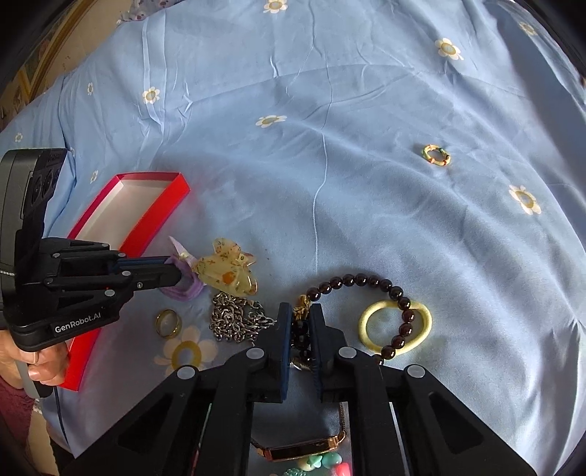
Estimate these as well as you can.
1. which of pixel (295,128) and pixel (411,157) does the camera see from farther away
pixel (295,128)
2. which of pixel (276,86) and pixel (262,268) does the camera see from farther away
pixel (276,86)
3. which of pixel (299,386) and pixel (421,246) does the camera see from farther away
pixel (421,246)
4. What is the distance between the camera and pixel (381,343)? Round it.
11 cm
5. In three-dimensional space, how far apart are pixel (381,343) and pixel (299,386)? Round it.
5 cm
6. How distant is pixel (262,268) from pixel (421,246)? Round it.
11 cm
